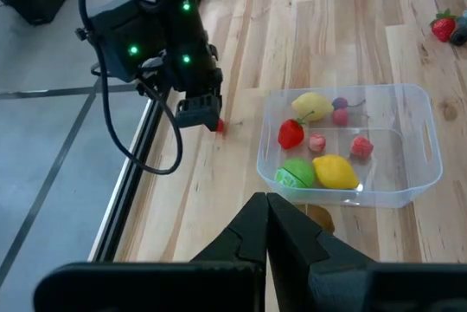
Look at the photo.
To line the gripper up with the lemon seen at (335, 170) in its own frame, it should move 4.1 in right and 3.2 in down.
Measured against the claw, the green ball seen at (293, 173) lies right.
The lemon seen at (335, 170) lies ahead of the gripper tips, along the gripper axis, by 9.2 in.
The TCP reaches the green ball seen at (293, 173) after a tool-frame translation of 2.1 in right, 3.6 in down and 9.7 in forward.
